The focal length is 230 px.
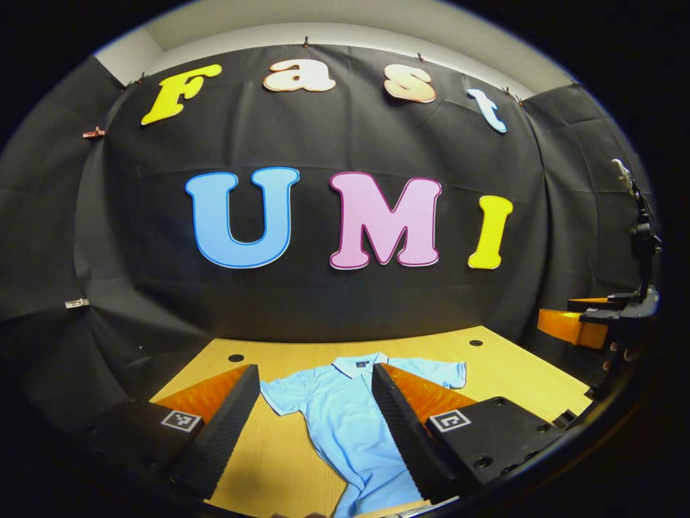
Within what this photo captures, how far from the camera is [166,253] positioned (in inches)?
21.81

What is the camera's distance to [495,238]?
72.2 cm

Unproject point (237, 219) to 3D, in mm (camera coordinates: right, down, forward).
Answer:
(-297, -129, 583)

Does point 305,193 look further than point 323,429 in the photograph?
Yes

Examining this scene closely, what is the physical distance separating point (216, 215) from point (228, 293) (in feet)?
0.88

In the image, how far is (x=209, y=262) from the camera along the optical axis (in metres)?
0.59

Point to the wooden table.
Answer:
(504, 374)

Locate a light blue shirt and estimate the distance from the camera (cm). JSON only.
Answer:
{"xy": [346, 417], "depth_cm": 36.8}

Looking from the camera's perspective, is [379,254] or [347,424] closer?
[347,424]

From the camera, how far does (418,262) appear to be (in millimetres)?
682

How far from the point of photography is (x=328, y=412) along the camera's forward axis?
384 millimetres

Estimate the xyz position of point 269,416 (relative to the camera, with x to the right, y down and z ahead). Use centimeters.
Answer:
(-14.4, 37.3, 35.1)

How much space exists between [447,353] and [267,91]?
1138 mm

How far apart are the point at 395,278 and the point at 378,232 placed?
0.550 ft

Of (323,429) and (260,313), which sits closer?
(323,429)

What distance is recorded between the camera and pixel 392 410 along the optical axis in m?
0.10

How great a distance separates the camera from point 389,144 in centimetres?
63.0

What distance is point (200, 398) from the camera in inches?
3.27

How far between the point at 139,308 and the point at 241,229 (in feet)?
1.59
